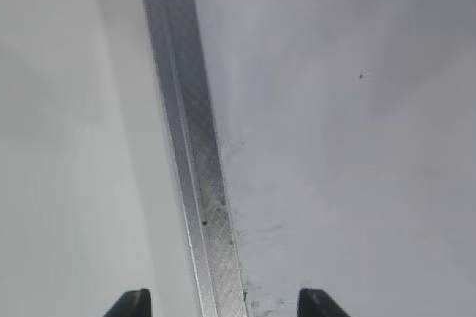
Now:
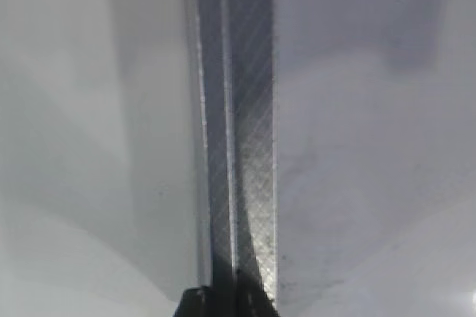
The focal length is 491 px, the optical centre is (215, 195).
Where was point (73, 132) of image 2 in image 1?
[93, 142]
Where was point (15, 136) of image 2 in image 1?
[58, 147]
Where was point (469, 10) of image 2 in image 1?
[337, 41]
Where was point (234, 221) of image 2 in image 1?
[200, 193]
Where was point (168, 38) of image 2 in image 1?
[146, 79]
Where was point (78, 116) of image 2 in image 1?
[95, 131]
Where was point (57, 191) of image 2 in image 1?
[85, 180]
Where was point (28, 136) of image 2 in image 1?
[66, 146]
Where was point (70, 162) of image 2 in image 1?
[92, 161]
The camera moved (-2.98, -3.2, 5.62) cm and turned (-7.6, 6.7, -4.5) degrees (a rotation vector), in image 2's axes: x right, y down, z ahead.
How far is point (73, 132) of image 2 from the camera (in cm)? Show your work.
Same point in image 1: (93, 142)
Lens distortion: small
With the camera's turn undone = (93, 142) rotated by (7.6, -6.7, 4.5) degrees = (33, 59)
Disparity in y = 59 - 132 = -73 px
Pixels from centre = 59 - 195 = -136 px
Depth = (focal length × move down - pixels from centre × move ahead) / disparity = (491 × (-3.2) - (-136) × 5.62) / (-73) = (-1571.2 - (-764.32)) / (-73) = -806.88 / (-73) = 11.1 cm
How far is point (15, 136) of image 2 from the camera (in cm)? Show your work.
Same point in image 1: (58, 147)
Lens distortion: small
With the camera's turn undone = (58, 147) rotated by (7.6, -6.7, 4.5) degrees = (-6, 61)
Disparity in y = 61 - 136 = -75 px
Pixels from centre = 61 - 195 = -134 px
Depth = (focal length × move down - pixels from centre × move ahead) / disparity = (491 × (-3.2) - (-134) × 5.62) / (-75) = (-1571.2 - (-753.08)) / (-75) = -818.12 / (-75) = 10.9 cm
